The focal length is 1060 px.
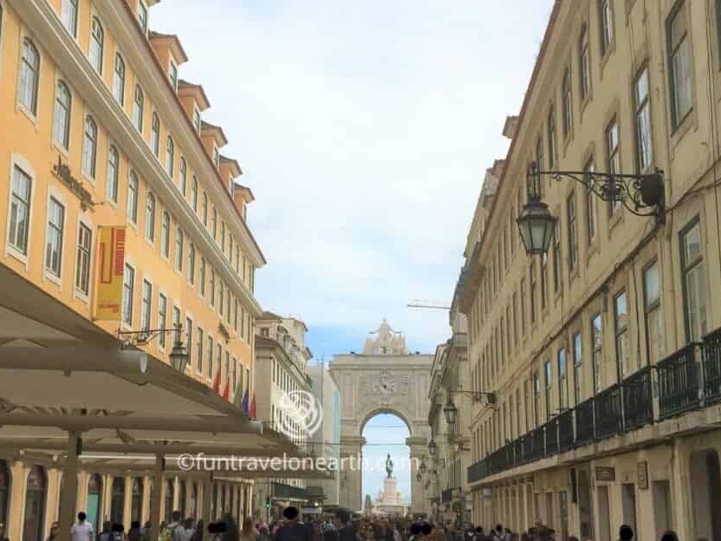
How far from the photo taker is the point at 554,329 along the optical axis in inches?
1069

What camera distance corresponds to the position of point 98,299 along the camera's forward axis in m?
27.3

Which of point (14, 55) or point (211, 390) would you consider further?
point (14, 55)

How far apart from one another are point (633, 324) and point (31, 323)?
1434cm

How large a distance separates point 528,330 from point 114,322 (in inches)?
488

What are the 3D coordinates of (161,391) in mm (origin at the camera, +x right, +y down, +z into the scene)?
(-1534, 932, 8142)

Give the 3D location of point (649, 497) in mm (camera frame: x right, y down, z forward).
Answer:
(4429, 3476, 16669)

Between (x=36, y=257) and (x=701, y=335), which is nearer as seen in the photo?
(x=701, y=335)

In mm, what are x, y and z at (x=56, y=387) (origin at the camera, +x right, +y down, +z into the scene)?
(-2391, 919, 8268)

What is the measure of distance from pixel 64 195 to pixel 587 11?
12.7m

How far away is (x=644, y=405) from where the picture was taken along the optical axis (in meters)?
15.7

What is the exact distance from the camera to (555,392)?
27.5 metres

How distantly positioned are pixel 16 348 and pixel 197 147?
114ft

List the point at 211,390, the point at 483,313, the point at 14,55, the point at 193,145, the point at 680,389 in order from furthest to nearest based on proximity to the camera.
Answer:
1. the point at 483,313
2. the point at 193,145
3. the point at 14,55
4. the point at 680,389
5. the point at 211,390

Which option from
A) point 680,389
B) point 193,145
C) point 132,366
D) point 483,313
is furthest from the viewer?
point 483,313

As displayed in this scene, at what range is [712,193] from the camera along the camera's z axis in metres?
13.5

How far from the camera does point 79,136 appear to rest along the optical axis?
26090 mm

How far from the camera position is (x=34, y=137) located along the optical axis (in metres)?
22.8

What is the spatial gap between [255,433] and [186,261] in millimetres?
31291

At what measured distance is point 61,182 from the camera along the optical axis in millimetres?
24809

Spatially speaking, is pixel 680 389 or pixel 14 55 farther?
pixel 14 55

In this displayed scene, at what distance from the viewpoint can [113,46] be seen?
94.0 ft

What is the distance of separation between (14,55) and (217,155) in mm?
27385
